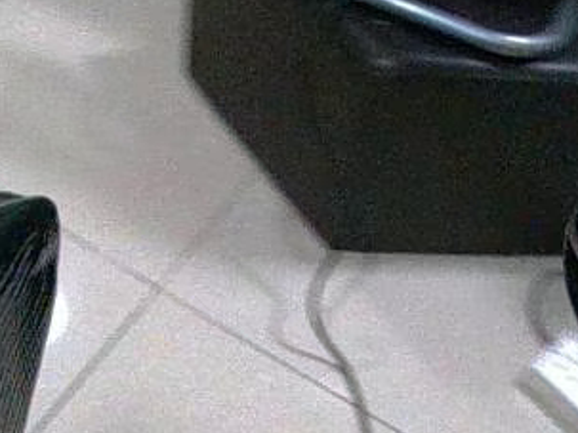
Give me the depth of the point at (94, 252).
~96.0cm.

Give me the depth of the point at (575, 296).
~10.6cm.

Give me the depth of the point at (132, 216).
~100.1cm.

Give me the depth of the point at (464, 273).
~99.4cm.

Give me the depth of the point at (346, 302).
~95.3cm.

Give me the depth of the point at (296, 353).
~90.5cm.

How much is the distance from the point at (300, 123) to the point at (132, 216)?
~25.3cm.

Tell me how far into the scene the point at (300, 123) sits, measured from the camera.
~92.8cm.

